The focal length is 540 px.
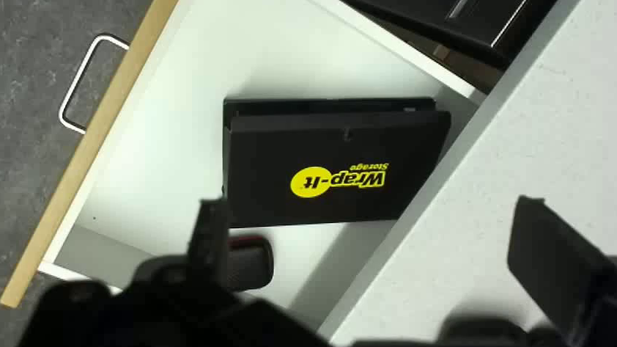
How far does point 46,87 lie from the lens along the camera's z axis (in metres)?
1.226

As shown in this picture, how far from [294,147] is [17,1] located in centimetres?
91.0

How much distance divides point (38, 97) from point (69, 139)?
4.78 inches

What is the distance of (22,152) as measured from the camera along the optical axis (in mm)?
1269

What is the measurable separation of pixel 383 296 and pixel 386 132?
0.176 metres

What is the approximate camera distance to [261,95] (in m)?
0.621

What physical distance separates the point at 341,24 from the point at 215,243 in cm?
50.7

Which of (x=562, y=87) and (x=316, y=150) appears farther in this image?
(x=316, y=150)

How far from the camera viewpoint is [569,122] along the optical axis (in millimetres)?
549

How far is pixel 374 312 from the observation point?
0.593 m

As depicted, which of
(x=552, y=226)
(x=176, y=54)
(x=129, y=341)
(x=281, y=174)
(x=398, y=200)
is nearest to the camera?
(x=129, y=341)

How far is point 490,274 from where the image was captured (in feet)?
1.984

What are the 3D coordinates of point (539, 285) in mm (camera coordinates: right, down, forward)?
(62, 30, 151)

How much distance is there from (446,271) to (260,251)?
0.226 meters

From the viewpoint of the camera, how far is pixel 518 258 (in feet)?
0.538

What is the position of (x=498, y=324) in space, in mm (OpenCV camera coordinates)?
(212, 169, 632)

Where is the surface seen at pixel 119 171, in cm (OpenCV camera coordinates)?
(-22.2, -0.2, 61.5)

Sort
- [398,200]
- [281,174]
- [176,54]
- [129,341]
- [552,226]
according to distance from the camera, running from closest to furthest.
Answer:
[129,341], [552,226], [176,54], [281,174], [398,200]

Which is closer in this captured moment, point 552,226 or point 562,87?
point 552,226

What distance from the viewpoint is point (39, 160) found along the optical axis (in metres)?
1.285

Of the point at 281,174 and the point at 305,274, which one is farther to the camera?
the point at 305,274

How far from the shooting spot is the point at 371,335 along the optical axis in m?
0.603

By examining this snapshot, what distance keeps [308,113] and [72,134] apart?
0.910 meters
